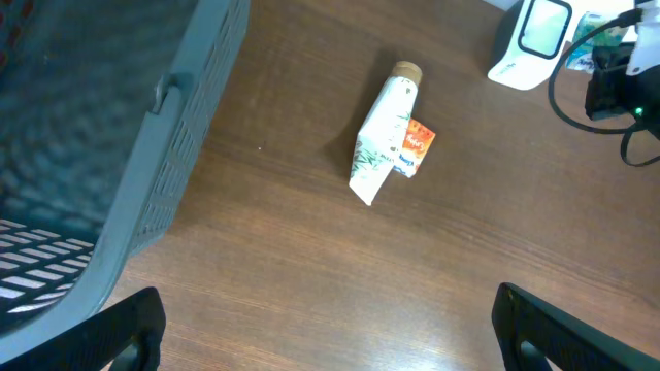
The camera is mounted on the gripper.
Am I right that the spot at (160,327) is closer to the camera than the spot at (382,283), or not?
=> yes
As seen in the photo, which lies farther from the camera: the spot at (375,316) or the spot at (473,112)?
=> The spot at (473,112) sits farther back.
What's the camera's distance to the spot at (116,114) in inches? A rough figure will do.
=> Roughly 17 inches from the viewpoint.
depth of the spot at (258,34)
Report lengths in inches. A rough figure will do.
=> Looks like 20 inches.
In three-dimensional space, how far apart are the spot at (375,316) and the spot at (258,34) in inches? A rough figure will do.
=> 18 inches
Distance of the spot at (160,327) relative to the spot at (116,114) in inches? A rough figure will do.
=> They're about 17 inches apart.
